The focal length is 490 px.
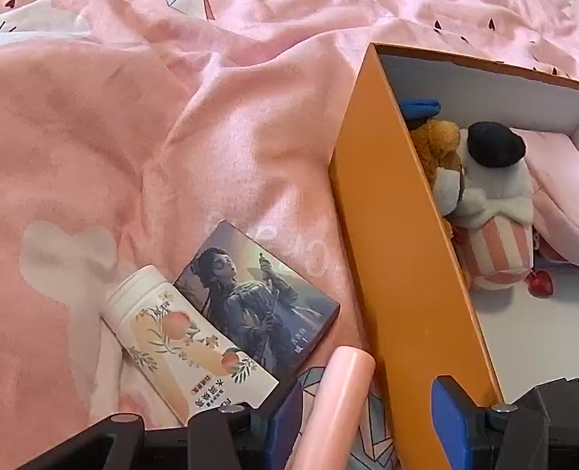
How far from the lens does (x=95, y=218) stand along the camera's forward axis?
0.289m

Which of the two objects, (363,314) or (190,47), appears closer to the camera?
(363,314)

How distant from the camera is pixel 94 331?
24.9 centimetres

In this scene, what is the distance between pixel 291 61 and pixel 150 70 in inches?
4.36

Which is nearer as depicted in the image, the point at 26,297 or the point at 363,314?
the point at 26,297

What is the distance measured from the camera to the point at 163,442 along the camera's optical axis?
0.299 ft

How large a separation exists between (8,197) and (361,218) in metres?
0.214

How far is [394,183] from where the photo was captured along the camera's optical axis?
0.248 meters

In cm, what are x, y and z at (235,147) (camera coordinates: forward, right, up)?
(33.0, -3.7, 6.0)

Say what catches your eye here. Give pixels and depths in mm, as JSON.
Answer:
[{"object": "pink pouch", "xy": [569, 202], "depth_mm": 311}, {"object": "pink tube", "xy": [333, 430], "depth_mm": 244}, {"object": "orange box", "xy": [399, 255], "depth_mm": 244}, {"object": "picture card box", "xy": [258, 292], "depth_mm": 278}, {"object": "pink quilt", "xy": [139, 65], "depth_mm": 341}, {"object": "peach-print bottle", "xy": [171, 338], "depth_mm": 253}]

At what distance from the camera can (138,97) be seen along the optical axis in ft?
1.096

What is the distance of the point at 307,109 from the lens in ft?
1.187

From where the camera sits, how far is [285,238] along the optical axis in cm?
30.8

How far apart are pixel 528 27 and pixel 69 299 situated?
25.34 inches

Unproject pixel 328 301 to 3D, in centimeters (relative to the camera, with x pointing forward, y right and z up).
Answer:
(27.4, 2.2, -3.7)

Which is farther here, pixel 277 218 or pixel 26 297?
pixel 277 218

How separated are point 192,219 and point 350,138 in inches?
4.57

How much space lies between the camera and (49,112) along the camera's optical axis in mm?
291
